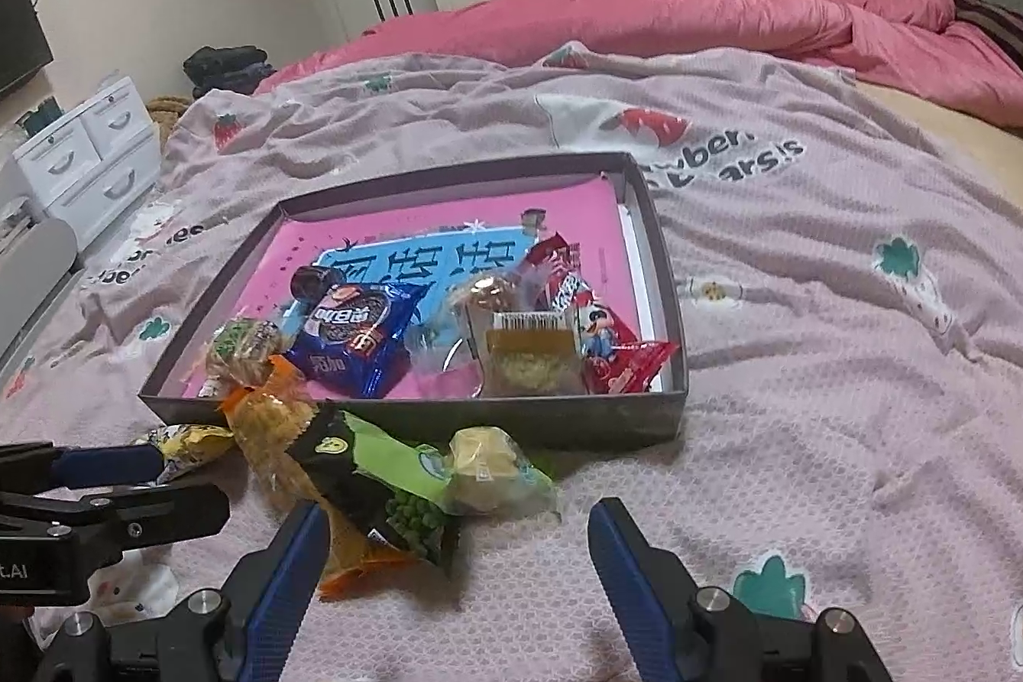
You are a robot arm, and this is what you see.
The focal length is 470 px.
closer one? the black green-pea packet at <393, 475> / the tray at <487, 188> black green-pea packet
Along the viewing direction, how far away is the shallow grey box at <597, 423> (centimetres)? 18.1
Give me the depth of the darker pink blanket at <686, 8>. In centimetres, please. 49.8
